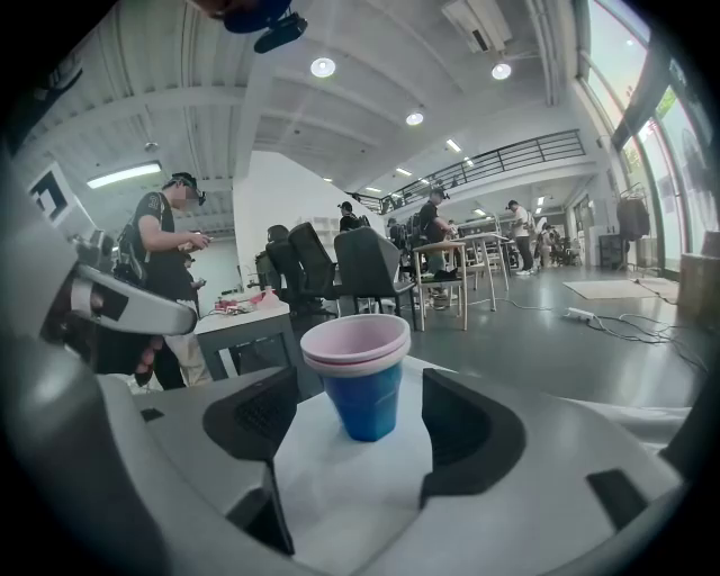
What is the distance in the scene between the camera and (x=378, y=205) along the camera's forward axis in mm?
7439

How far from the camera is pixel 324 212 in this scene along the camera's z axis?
12.866ft

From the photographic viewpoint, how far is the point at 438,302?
1.976m

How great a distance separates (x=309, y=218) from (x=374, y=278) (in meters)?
3.249

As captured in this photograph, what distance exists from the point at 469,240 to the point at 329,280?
141.6 cm

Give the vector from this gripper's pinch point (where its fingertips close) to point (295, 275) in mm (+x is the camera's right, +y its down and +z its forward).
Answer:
(-647, -155, 1564)

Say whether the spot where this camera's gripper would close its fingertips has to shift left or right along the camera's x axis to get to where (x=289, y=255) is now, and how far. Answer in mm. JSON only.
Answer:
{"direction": "left", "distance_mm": 688}

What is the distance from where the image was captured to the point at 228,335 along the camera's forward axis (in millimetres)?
565

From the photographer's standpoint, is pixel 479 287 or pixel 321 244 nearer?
pixel 321 244

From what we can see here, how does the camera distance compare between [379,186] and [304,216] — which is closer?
[304,216]

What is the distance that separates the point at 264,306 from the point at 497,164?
636.2cm

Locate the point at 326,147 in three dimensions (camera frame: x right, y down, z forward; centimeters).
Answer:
(-129.4, -545.1, 561.5)

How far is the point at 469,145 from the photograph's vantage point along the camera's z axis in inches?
166.70

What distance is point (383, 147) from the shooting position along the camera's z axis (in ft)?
19.185

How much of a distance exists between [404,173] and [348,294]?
7527mm

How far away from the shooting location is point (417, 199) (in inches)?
225.12

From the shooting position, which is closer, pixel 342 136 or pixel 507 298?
pixel 507 298

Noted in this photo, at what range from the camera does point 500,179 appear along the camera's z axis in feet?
11.218

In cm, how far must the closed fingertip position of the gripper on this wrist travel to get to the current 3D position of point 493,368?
100.4

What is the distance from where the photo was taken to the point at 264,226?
2.902 metres

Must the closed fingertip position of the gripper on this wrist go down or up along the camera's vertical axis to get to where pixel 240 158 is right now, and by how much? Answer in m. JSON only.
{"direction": "up", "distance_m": 1.791}

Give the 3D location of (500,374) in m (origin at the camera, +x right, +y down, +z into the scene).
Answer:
(0.703, 0.446, 0.648)

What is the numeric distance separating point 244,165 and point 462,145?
6831 mm

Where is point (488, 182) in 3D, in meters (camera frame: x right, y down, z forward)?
(3.661, -2.897, 3.689)

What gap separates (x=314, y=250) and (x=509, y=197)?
6.055m

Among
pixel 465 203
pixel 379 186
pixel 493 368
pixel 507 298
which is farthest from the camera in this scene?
pixel 379 186

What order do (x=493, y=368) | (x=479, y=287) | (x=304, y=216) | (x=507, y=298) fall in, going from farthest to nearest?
(x=304, y=216)
(x=479, y=287)
(x=507, y=298)
(x=493, y=368)
